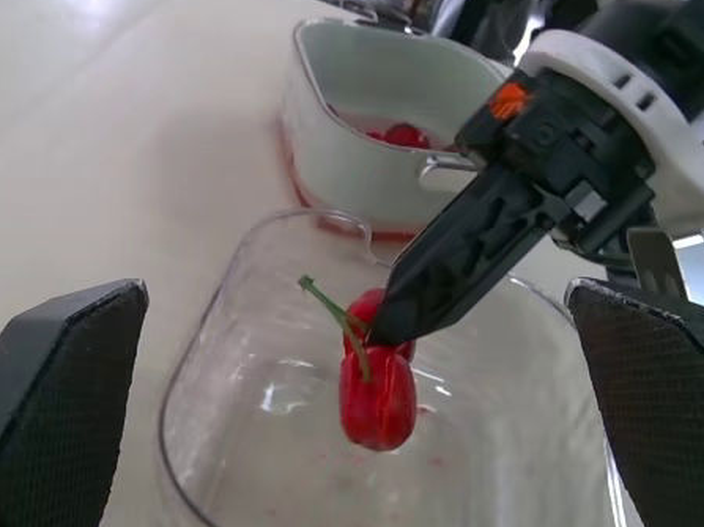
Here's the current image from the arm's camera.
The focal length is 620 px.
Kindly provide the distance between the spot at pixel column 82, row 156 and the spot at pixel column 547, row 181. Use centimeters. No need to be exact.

27

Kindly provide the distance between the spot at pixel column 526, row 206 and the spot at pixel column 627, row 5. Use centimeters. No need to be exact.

7

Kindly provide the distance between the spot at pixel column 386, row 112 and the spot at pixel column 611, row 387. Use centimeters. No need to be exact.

40

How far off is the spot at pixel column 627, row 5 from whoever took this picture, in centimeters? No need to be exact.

20

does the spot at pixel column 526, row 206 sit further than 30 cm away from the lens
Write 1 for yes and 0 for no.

0

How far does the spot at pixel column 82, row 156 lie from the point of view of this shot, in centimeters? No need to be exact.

35

